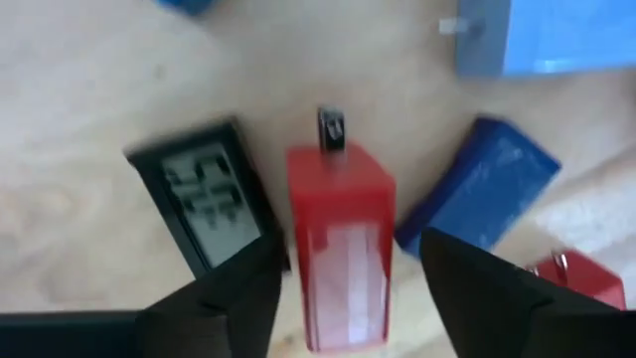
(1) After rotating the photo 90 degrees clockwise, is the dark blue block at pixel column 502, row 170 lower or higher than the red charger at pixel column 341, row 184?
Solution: Lower
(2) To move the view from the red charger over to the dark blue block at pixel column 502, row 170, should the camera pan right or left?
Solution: Right
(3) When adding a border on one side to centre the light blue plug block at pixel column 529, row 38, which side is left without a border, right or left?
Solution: Left
